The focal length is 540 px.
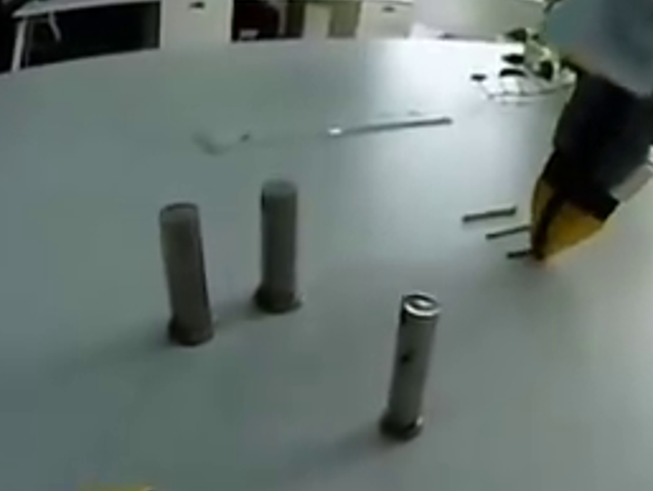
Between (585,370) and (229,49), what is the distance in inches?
35.11

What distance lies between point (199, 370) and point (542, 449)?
0.16 metres

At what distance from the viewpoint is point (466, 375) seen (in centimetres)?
24.4

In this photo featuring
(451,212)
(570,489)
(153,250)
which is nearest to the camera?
(570,489)

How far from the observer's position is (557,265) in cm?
33.8

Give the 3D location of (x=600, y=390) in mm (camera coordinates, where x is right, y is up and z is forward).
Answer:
(133, -72, 233)

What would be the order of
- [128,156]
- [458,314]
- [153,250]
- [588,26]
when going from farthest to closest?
[128,156], [153,250], [458,314], [588,26]

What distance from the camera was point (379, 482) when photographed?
19.1 cm

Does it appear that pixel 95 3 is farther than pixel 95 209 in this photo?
Yes

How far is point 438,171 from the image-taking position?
1.544 feet

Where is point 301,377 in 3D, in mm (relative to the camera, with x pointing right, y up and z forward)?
(-13, -59, 241)

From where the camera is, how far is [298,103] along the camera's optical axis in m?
0.64

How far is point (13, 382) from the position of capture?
222 millimetres

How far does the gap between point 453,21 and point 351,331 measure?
367.6 cm

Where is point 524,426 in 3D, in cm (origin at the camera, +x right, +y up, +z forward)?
(8.5, -7.9, 21.5)

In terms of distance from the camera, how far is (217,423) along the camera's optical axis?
214mm

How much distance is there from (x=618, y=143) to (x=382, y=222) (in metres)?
0.17

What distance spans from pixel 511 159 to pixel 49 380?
45.8 centimetres

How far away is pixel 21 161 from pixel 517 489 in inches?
19.38

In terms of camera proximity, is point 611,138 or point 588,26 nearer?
point 588,26

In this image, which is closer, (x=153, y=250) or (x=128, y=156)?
(x=153, y=250)

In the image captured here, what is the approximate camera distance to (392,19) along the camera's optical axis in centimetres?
321.3

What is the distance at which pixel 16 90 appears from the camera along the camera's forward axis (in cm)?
70.0
